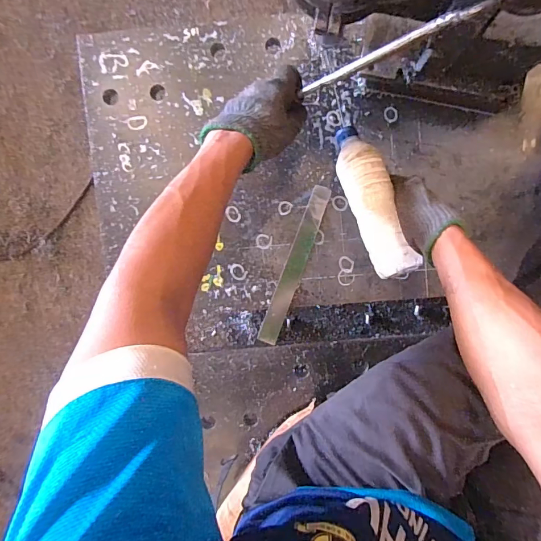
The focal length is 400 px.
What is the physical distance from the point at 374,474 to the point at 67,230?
1475 millimetres

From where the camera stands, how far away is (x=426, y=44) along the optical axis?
535 mm

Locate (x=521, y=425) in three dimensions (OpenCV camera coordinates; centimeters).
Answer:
(19.4, 12.0, 29.9)

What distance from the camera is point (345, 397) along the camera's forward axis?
45.4 centimetres

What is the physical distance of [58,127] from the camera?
1.534m

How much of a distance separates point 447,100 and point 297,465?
577 millimetres

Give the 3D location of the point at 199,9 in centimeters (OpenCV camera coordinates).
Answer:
(-24.9, -93.1, 143.3)

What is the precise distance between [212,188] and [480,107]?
1.598 feet

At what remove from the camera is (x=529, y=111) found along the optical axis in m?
0.617

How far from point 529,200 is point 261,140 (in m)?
0.471

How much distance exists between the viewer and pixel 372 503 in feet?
1.078

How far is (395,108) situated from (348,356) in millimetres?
417

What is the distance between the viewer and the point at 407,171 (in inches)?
25.61

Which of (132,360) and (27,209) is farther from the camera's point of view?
(27,209)

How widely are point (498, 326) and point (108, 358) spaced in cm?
31.9

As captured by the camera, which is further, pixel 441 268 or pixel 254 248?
pixel 254 248

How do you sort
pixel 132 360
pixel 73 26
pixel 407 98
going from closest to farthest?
pixel 132 360
pixel 407 98
pixel 73 26

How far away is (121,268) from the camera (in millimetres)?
312

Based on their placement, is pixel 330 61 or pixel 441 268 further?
pixel 330 61

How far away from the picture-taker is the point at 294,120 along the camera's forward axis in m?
0.496

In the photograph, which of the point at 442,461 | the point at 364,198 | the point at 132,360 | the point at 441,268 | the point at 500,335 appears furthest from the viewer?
the point at 364,198

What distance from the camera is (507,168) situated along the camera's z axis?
634mm

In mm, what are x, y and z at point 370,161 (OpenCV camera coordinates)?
(138, -150, 539)
